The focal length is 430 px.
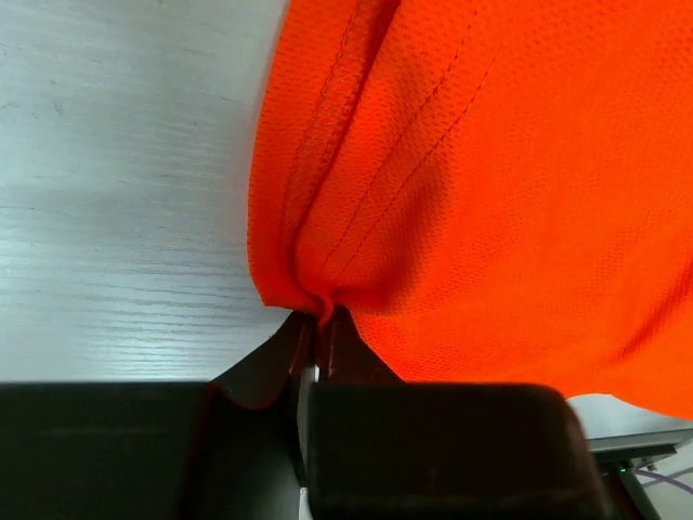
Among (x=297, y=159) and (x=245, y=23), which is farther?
(x=297, y=159)

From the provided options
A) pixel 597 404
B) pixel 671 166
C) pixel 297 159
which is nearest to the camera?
pixel 297 159

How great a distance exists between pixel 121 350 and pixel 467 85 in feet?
0.442

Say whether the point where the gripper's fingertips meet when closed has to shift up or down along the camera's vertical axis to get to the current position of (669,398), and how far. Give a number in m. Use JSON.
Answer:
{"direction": "down", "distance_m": 0.060}

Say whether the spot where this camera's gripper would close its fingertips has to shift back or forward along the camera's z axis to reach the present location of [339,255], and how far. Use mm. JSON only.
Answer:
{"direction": "back", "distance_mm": 24}

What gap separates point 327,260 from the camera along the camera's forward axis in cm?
12.7

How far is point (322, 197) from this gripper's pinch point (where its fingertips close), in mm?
51

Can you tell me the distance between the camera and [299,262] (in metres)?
0.126

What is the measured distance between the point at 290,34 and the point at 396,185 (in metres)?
0.046

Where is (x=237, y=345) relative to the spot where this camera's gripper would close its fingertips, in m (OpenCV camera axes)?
(-0.032, 0.013, 0.008)

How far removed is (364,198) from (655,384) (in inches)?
8.55

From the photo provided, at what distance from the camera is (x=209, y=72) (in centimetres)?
8.1

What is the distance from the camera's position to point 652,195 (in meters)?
0.131

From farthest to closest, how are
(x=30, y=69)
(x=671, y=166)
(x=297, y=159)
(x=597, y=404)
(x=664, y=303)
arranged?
(x=597, y=404)
(x=664, y=303)
(x=671, y=166)
(x=297, y=159)
(x=30, y=69)

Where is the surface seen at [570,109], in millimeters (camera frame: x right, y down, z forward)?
(57, -38, 104)

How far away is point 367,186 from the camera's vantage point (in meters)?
0.111

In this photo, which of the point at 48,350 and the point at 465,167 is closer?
the point at 465,167

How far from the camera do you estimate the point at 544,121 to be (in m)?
0.105

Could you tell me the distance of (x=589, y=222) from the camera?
0.447 feet

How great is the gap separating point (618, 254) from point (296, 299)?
4.50 inches

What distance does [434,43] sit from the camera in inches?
3.36

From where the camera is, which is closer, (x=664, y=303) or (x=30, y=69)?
(x=30, y=69)

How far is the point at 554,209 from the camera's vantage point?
129 millimetres

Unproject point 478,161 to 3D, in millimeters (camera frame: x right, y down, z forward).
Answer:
(36, -26, 108)

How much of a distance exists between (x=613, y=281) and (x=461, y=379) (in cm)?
7.5

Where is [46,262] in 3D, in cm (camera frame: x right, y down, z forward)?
(-7.6, 0.0, 10.9)

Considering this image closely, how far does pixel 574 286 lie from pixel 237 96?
0.138 metres
